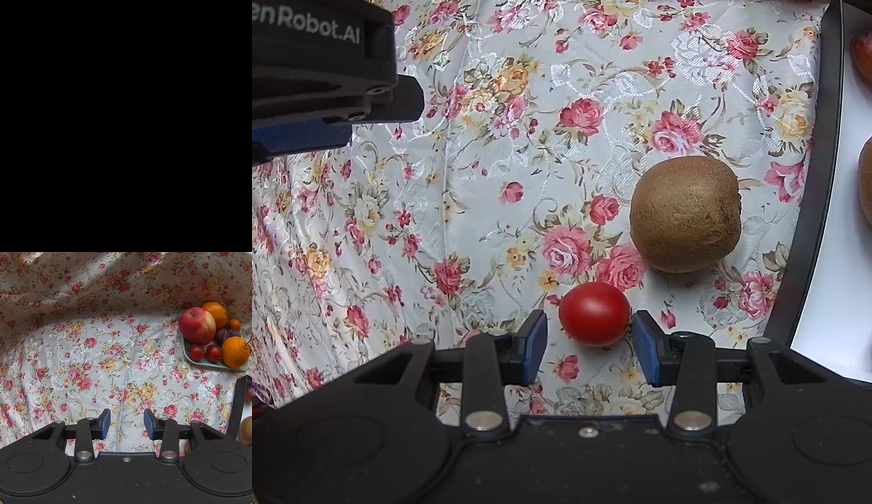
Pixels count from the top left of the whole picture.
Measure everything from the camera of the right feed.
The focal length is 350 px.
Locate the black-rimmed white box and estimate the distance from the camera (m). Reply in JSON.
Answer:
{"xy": [805, 224], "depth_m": 0.147}

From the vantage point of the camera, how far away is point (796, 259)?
0.488 ft

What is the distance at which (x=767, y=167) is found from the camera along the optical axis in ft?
0.547

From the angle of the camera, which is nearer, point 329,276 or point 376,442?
point 376,442

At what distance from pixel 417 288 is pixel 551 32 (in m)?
0.193

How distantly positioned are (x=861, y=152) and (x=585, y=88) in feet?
0.544

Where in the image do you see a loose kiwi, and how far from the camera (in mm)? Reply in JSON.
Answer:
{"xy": [686, 214], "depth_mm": 140}

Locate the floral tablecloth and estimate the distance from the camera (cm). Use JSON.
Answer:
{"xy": [495, 119], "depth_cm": 21.1}

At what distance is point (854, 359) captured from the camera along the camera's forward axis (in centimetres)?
15.2

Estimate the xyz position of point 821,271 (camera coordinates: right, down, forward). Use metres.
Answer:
(0.143, 0.013, 0.158)

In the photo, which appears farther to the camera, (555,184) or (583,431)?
(555,184)

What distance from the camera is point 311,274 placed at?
246mm

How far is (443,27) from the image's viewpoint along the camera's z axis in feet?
0.738

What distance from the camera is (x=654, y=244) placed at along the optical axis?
153mm

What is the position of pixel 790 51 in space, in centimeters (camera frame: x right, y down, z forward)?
(13.8, -12.2, 15.9)

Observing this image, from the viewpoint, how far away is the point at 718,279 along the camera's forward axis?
0.176m

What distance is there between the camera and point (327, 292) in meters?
0.248

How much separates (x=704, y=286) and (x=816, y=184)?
8.1cm

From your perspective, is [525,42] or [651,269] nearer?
[651,269]

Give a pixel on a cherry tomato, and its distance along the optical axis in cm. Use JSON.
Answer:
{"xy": [594, 314], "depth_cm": 16.7}

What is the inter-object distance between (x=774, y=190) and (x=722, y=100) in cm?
5.9
